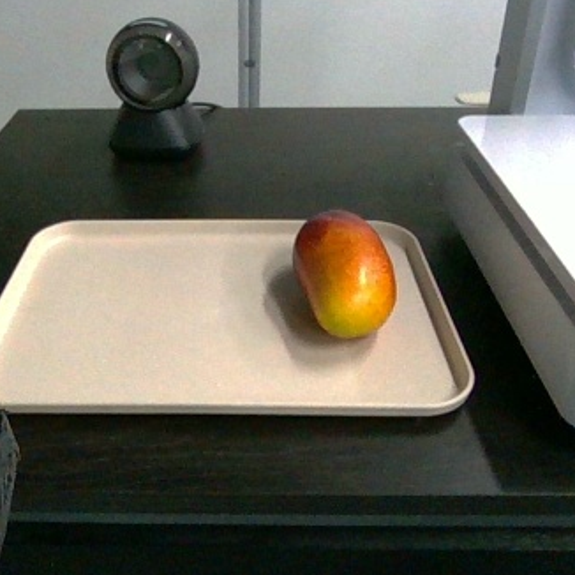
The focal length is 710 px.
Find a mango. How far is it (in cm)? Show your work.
Location: (344, 276)
Endpoints: (304, 292), (389, 257)
Span in the image = √((389 − 304)² + (292 − 257)²) = 92 px
Actual span ≈ 5.9 cm
Depth = focal length × actual span ÷ span in the image = 710 × 5.9 ÷ 92 = 45.5 cm
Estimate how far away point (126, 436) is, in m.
0.40
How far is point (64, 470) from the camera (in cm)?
37.6
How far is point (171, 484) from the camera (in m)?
0.37
